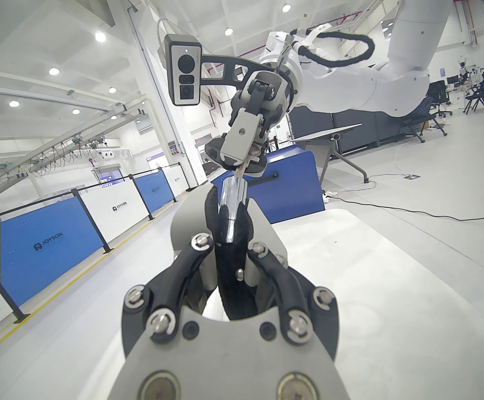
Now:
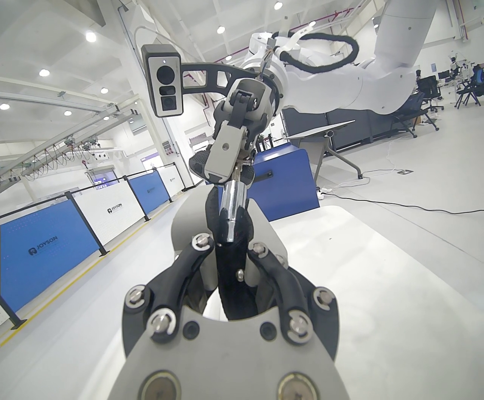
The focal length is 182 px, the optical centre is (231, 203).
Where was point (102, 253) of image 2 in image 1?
[106, 251]
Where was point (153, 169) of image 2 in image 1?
[158, 168]
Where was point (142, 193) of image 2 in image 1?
[147, 192]
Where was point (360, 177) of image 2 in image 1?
[366, 181]
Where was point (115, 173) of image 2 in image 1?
[121, 172]
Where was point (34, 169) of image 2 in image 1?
[42, 165]
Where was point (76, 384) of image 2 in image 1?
[77, 380]
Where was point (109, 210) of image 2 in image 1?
[114, 208]
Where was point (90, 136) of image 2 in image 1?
[98, 135]
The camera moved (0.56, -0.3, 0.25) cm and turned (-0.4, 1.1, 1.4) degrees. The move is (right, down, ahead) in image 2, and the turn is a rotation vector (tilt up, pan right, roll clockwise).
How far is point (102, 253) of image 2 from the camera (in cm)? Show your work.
In image 1: (106, 251)
Lens distortion: small
Without the rotation = (106, 251) rotated by (0.4, -1.1, -1.4) degrees = (102, 253)
Disparity in x = 102 - 102 = 0 px, too small to triangulate
Depth ≈ 306.9 cm
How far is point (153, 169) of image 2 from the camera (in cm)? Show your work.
In image 1: (158, 168)
Lens distortion: small
Without the rotation = (158, 168) rotated by (0.4, -1.1, -1.4) degrees = (153, 168)
Disparity in y = 168 - 169 = -1 px, too small to triangulate
Depth ≈ 531.1 cm
